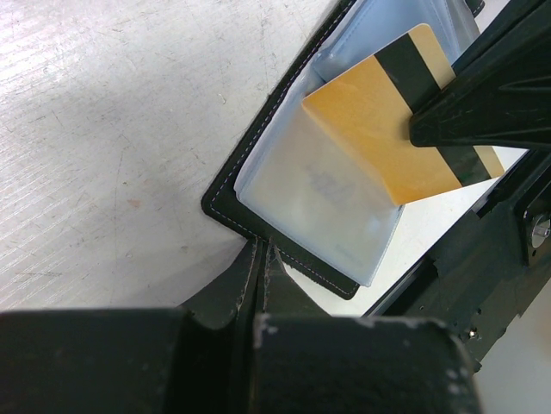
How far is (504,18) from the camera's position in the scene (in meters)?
0.11

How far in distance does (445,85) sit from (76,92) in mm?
127

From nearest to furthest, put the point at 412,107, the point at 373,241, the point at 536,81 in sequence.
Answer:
the point at 536,81
the point at 412,107
the point at 373,241

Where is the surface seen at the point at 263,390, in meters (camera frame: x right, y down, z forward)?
(-0.001, 0.016, 0.029)

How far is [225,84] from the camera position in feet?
0.42

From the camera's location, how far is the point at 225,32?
0.405 ft

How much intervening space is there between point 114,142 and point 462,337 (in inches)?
11.21

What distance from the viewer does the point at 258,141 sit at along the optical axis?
0.14 m

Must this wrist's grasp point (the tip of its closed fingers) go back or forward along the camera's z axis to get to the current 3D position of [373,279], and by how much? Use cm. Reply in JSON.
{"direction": "forward", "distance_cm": 3.3}

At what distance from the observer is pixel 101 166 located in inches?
4.46

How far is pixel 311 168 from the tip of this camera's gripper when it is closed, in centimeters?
4.2

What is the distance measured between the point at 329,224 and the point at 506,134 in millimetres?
78

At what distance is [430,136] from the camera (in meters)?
0.13

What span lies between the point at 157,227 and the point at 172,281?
0.078ft

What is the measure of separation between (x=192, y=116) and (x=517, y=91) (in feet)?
0.37

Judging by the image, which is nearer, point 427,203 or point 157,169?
point 157,169

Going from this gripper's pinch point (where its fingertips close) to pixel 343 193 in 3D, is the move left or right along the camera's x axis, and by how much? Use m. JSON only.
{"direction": "right", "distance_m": 0.038}

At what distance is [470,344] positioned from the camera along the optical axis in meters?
0.28

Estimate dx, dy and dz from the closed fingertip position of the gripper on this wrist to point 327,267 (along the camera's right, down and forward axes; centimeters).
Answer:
(3.2, 1.1, 2.1)

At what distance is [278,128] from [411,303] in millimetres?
162

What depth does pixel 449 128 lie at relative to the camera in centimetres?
12.8

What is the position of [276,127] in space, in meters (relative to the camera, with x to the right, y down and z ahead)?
(0.001, -0.035, 0.140)

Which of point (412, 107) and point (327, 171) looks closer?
point (412, 107)

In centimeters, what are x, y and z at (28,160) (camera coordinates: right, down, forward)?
(-7.5, -1.5, 10.3)

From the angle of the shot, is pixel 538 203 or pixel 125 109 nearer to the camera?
pixel 125 109

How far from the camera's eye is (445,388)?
29 mm

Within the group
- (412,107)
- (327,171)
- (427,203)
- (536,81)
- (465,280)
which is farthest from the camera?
(465,280)
